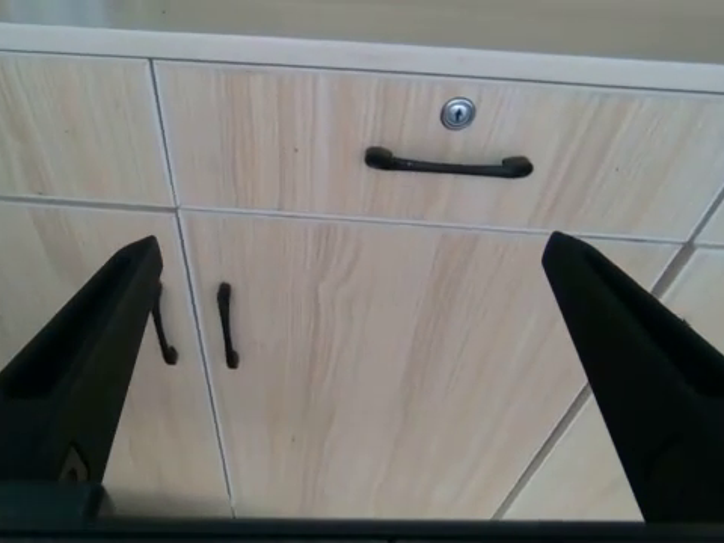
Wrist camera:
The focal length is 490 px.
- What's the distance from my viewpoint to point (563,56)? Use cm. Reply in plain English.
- Maybe 34.6 cm.
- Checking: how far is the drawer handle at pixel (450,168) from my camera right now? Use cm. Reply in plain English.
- 38.7 cm.
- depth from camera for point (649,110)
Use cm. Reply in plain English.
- Depth: 37.5 cm.
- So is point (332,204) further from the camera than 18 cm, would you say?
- Yes
